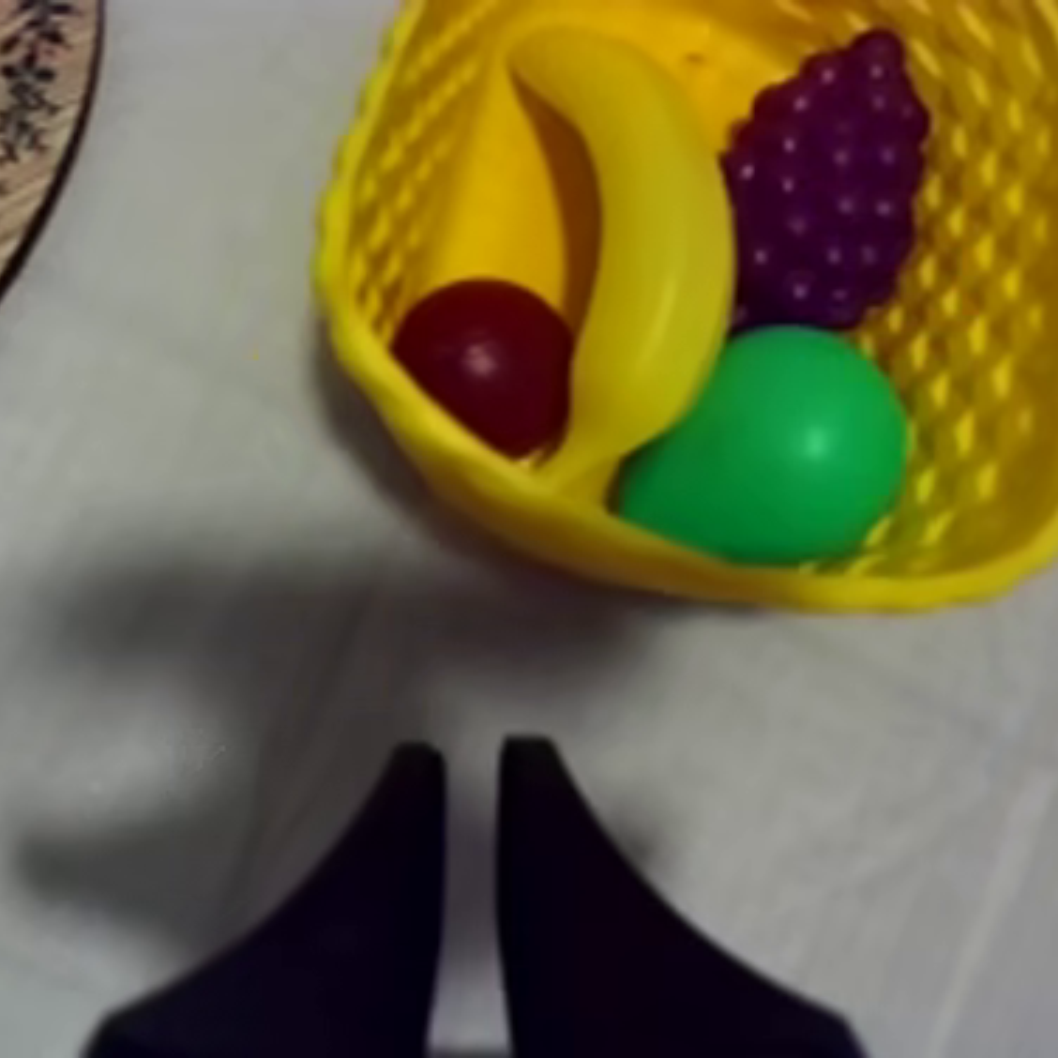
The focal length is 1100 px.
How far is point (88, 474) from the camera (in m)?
0.276
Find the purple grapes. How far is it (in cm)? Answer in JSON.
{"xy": [828, 175], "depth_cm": 28.5}
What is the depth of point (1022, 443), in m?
0.250
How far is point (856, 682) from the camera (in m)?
0.313
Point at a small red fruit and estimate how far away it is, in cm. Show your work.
Pixel: (482, 361)
Endpoints: (431, 293), (564, 426)
Size in pixels = sqrt((564 - 431)**2 + (426 - 293)**2) = 188 px
Actual size ~ 4.3 cm
Depth = focal length * actual size / size in pixels = 1100 * 4.3 / 188 = 25.2 cm
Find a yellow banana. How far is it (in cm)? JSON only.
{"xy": [642, 237], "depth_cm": 25.2}
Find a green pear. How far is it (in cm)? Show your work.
Pixel: (783, 445)
Endpoints: (698, 396), (864, 539)
Size in pixels = sqrt((864 - 698)**2 + (539 - 396)**2) = 219 px
Actual size ~ 5.2 cm
Depth = focal length * actual size / size in pixels = 1100 * 5.2 / 219 = 26.1 cm
